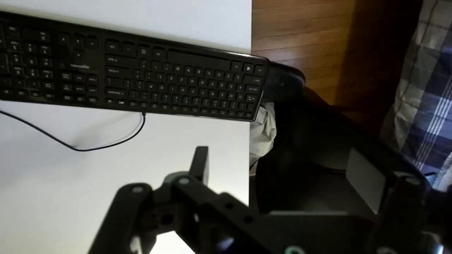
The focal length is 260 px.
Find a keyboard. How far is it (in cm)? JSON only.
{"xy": [77, 65], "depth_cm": 41.8}
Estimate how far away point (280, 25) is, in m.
1.218
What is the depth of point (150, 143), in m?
0.543
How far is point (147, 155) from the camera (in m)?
0.558
